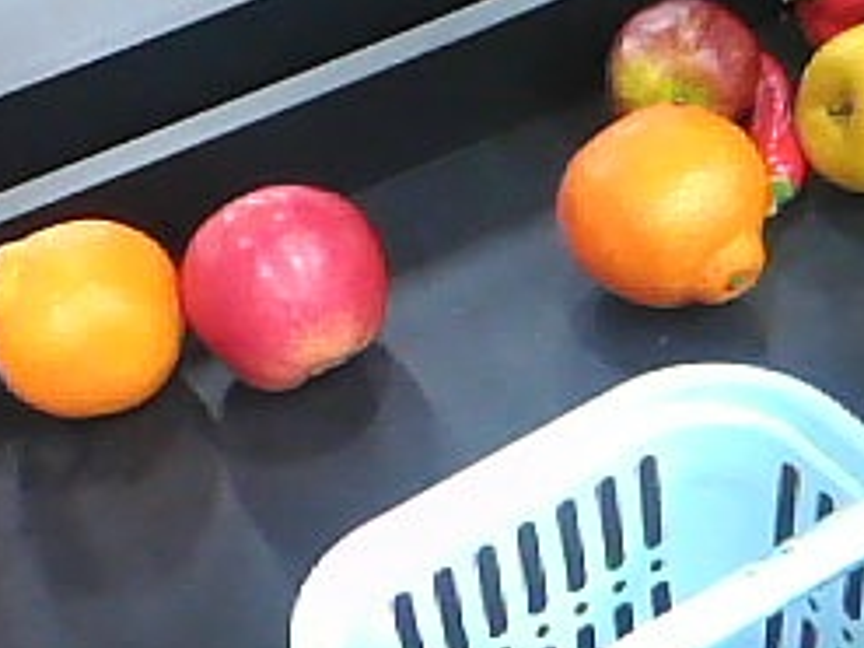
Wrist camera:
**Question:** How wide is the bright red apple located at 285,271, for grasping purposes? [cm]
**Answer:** Somewhere near 9.3 centimetres.

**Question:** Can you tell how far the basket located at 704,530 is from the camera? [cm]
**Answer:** Approximately 60.3 centimetres.

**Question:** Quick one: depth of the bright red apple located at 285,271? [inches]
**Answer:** Its depth is about 29.8 inches.

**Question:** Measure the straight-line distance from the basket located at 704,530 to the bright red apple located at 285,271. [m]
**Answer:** That's roughly 0.234 metres.

